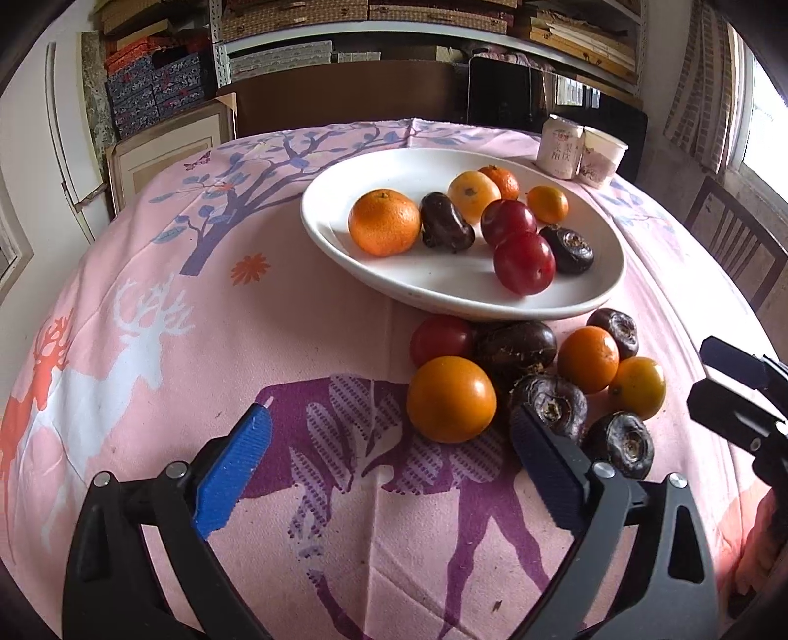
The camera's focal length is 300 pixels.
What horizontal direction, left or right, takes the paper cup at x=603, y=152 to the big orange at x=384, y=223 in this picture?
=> Left
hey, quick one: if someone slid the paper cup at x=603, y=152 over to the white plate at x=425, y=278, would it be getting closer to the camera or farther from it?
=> Closer
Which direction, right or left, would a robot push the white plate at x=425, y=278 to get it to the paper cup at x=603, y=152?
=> Right
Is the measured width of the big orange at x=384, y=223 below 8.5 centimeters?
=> Yes
